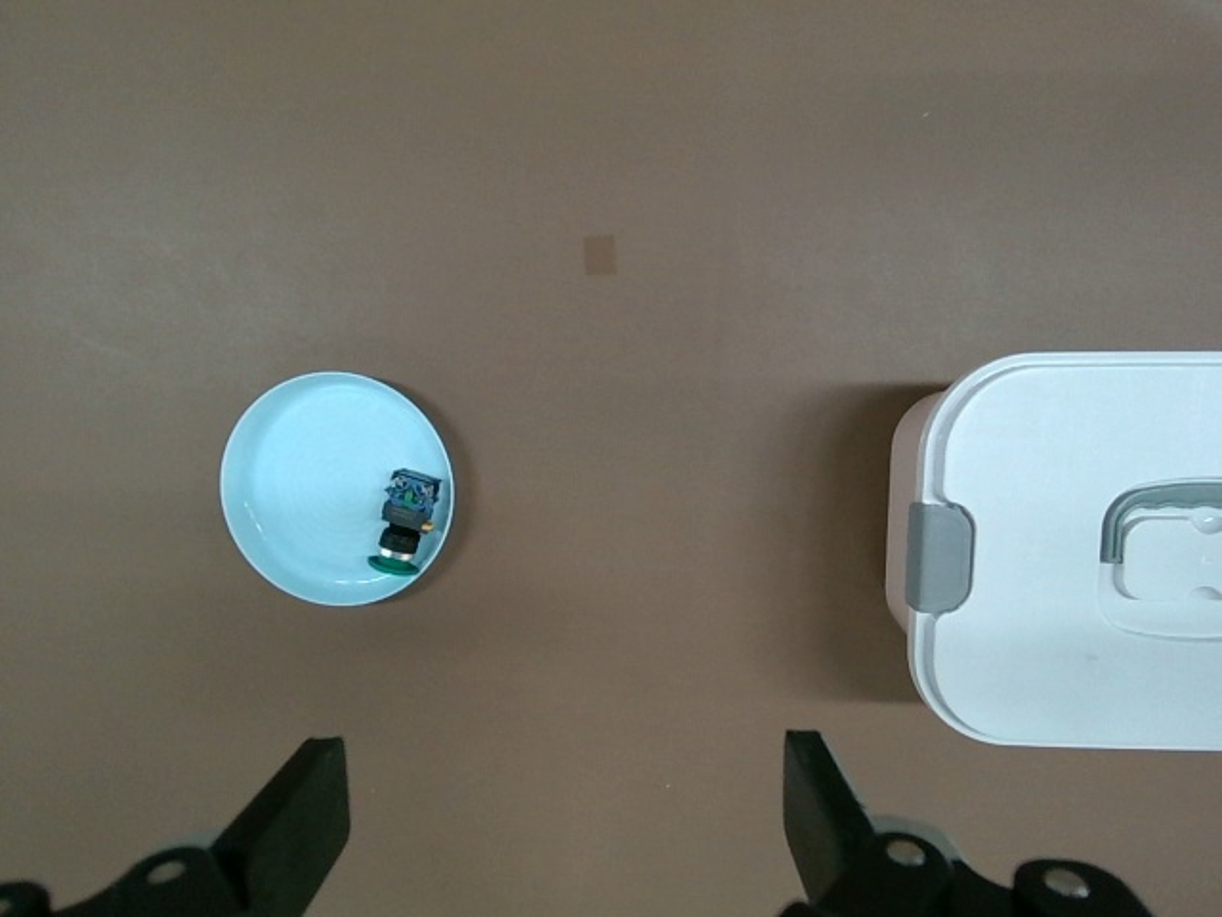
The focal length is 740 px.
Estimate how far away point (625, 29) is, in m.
0.546
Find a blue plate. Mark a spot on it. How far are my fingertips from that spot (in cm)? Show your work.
Where the fingertips would meet: pixel (570, 746), depth ≈ 16.4 cm
Blue plate: pixel (316, 447), depth ≈ 58.7 cm
Ahead = object depth - fingertip depth = 58.7 - 16.4 = 42.3 cm
Right of the fingertips ≈ -22.9 cm
Down from the fingertips ≈ -7.7 cm
Distance = sqrt(ahead^2 + right^2 + down^2) = sqrt(42.3^2 + (-22.9)^2 + (-7.7)^2) = 48.7 cm
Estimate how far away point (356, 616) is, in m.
0.604
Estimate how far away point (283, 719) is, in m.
0.616
